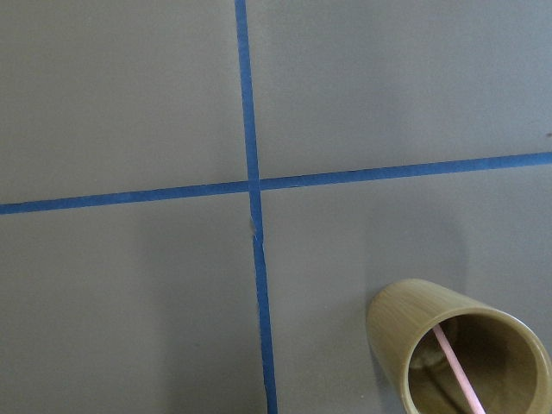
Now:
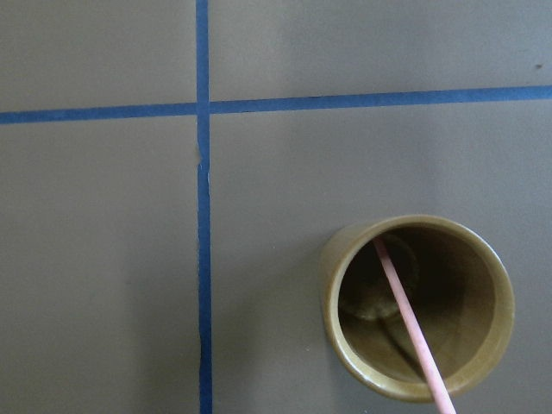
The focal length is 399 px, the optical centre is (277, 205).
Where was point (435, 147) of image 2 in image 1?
[462, 211]
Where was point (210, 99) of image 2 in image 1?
[260, 177]
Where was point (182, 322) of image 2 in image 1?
[248, 377]
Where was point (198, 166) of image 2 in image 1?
[253, 237]
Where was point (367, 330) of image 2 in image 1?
[419, 383]
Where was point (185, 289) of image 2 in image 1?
[249, 348]
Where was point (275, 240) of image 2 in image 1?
[326, 300]
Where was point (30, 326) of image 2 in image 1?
[111, 388]
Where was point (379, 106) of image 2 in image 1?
[411, 176]
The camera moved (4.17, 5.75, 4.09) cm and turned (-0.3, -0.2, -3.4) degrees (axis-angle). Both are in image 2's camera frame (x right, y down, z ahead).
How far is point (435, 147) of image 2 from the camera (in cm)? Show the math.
In image 1: (462, 211)
Lens distortion: small
Corrected for the turn = (462, 211) rotated by (0.3, 0.2, 3.4) degrees = (463, 220)
Parallax in y = 220 - 147 = 73 px
Pixels from centre = 220 - 205 = 15 px
Depth = (focal length · move down - pixels from centre · move ahead) / parallax = (399 · 5.75 - 15 · 4.09) / 73 = (2294.25 - 61.35) / 73 = 2232.9 / 73 = 30.6 cm
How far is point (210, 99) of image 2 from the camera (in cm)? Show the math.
In image 1: (260, 177)
Lens distortion: small
Corrected for the turn = (260, 177) rotated by (0.3, 0.2, 3.4) degrees = (263, 174)
Parallax in y = 174 - 99 = 75 px
Pixels from centre = 174 - 205 = -31 px
Depth = (focal length · move down - pixels from centre · move ahead) / parallax = (399 · 5.75 - (-31) · 4.09) / 75 = (2294.25 - (-126.79)) / 75 = 2421.04 / 75 = 32.3 cm
